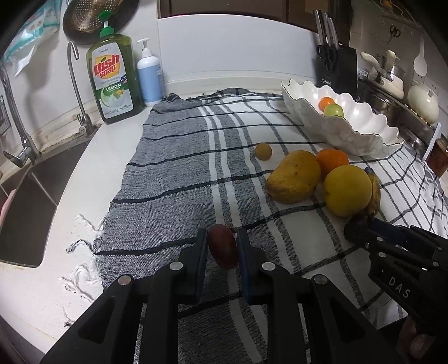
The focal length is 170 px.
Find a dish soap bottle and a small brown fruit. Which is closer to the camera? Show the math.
Dish soap bottle: pixel (113, 81), depth ≈ 26.6 cm
Small brown fruit: pixel (263, 151), depth ≈ 21.2 cm
Depths: 21.2 < 26.6
Answer: small brown fruit
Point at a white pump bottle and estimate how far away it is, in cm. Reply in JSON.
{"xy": [148, 77], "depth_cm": 32.1}
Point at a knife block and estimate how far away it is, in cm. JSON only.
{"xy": [337, 67], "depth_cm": 33.8}
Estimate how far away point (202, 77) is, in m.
0.416
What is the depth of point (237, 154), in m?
0.227
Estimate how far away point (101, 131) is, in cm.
31.8
